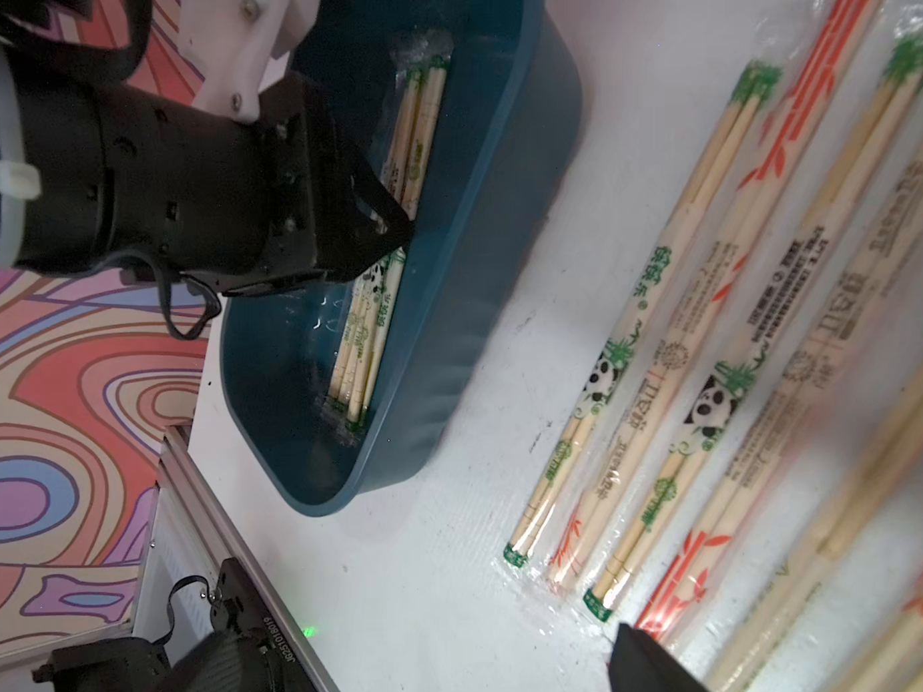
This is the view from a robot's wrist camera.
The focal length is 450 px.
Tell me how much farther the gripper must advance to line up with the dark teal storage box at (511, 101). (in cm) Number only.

12.0

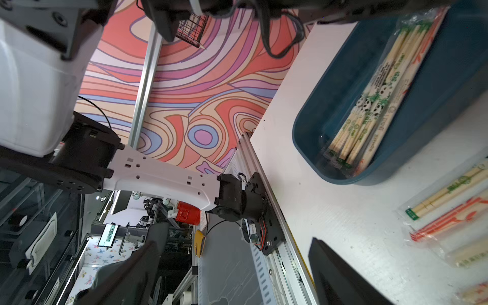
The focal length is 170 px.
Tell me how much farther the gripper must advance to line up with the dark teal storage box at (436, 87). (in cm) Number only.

16.2

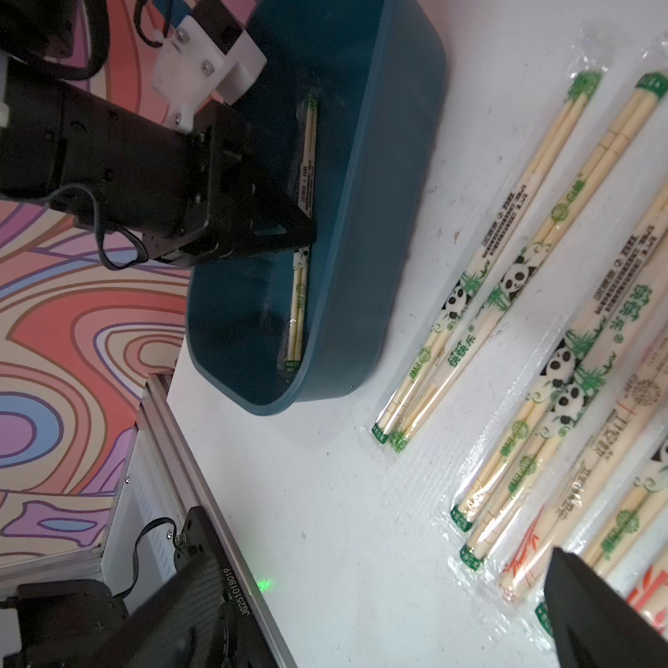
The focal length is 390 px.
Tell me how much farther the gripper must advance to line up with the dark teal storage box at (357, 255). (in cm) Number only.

14.5

